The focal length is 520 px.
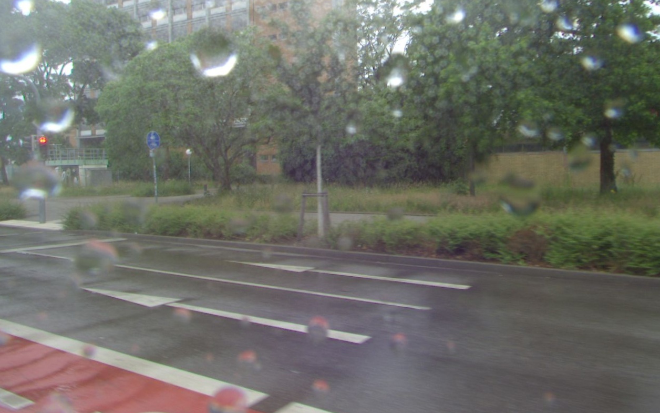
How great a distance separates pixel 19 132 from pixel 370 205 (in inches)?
1586

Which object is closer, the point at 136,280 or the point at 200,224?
the point at 136,280

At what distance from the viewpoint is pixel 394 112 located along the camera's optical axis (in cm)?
2644

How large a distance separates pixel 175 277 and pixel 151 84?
46.2 feet

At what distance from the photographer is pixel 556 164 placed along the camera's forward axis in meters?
27.0

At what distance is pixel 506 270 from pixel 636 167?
20.9m

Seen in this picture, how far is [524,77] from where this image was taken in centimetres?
1654

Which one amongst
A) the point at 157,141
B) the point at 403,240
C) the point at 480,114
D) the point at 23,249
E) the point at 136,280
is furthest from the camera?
the point at 157,141

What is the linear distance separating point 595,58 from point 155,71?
1658 cm

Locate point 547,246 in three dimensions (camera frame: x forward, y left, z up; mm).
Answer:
(8820, -3721, -646)

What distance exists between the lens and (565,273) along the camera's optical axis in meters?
8.22

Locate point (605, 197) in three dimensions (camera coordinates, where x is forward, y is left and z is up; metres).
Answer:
(17.98, -9.63, 0.32)

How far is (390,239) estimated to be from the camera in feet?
34.5

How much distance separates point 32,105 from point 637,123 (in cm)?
5234

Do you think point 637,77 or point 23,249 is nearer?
point 23,249

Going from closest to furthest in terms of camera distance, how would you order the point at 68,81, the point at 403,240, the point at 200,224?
the point at 403,240, the point at 200,224, the point at 68,81

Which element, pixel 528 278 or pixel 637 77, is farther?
pixel 637 77

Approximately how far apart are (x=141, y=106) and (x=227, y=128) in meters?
4.37

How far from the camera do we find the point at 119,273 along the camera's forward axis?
8872 millimetres

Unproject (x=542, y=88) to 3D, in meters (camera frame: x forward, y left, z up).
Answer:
(16.07, -6.69, 3.58)

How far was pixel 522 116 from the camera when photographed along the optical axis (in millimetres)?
13501

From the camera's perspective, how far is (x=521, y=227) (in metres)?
9.01

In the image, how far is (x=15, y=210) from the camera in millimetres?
21775
